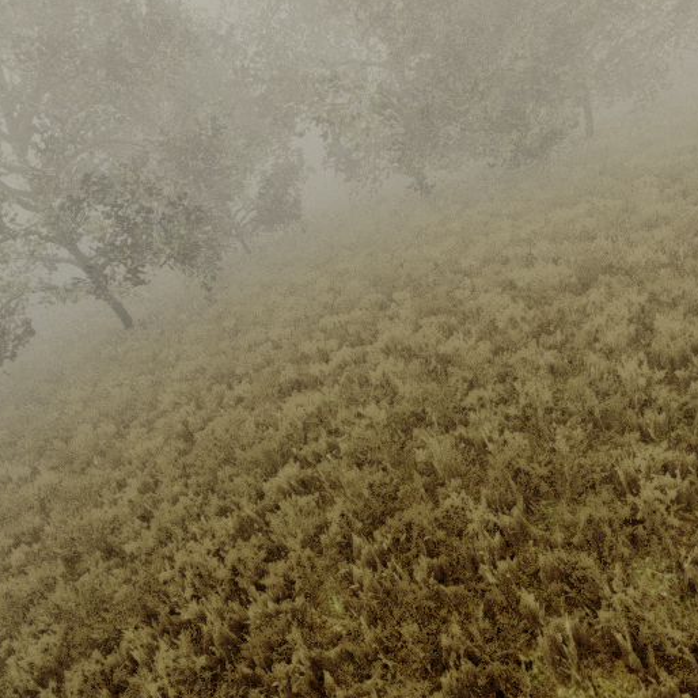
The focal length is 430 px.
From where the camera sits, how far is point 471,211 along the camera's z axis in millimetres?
13864

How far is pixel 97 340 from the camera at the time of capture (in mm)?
19082

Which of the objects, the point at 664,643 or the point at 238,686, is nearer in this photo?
the point at 664,643

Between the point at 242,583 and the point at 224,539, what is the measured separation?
0.90 metres

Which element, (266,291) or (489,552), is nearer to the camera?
(489,552)

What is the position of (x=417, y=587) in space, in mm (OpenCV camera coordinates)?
(584, 2007, 3763)

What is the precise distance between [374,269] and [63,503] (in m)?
8.35

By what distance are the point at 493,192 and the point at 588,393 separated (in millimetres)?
12794

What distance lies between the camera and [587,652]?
3.21m

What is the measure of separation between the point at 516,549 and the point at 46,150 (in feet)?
47.5

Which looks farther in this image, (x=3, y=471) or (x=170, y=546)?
(x=3, y=471)

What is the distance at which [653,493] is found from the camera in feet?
12.0

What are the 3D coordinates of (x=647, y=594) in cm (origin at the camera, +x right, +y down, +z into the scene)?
(229, 187, 337)

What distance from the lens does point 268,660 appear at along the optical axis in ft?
13.0

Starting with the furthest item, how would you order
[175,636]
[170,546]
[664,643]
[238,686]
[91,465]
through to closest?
[91,465] → [170,546] → [175,636] → [238,686] → [664,643]

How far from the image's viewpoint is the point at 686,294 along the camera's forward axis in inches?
229

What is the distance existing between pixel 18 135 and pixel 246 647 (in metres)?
18.0

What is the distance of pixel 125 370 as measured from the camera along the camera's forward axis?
12.6m

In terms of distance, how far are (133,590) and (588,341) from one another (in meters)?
6.27

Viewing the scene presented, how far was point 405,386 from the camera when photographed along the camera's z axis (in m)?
6.28

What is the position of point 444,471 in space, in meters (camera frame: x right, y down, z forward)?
(1.08, 1.37, 4.94)

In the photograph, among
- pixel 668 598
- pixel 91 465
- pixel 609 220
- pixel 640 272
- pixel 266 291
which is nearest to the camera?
pixel 668 598

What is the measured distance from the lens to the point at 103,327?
2152cm
